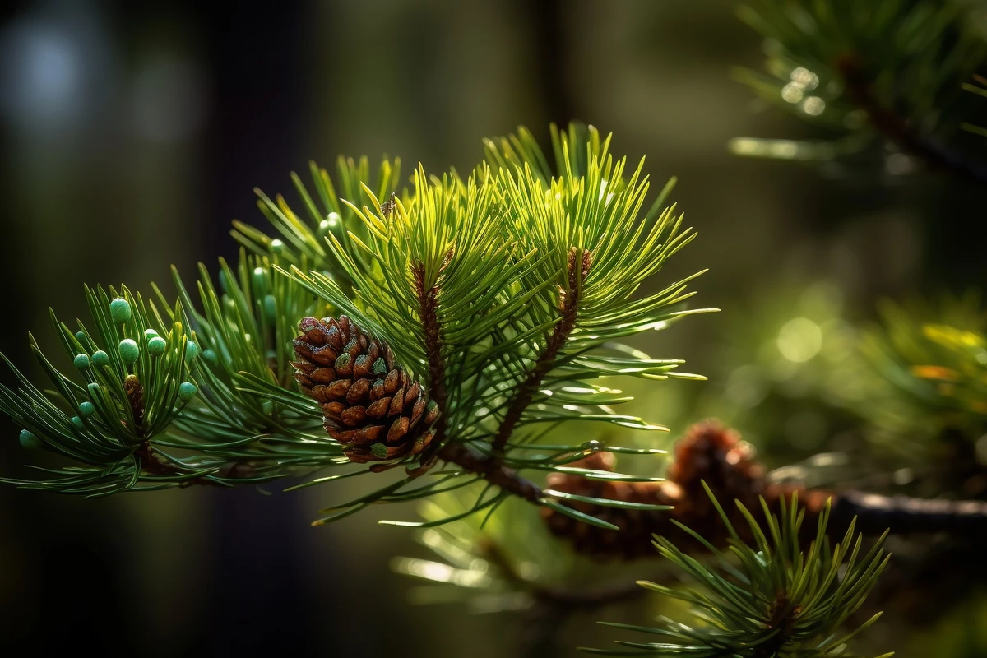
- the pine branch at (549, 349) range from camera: 23.8 cm
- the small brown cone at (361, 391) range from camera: 21.6 cm
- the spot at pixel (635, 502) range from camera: 30.2 cm
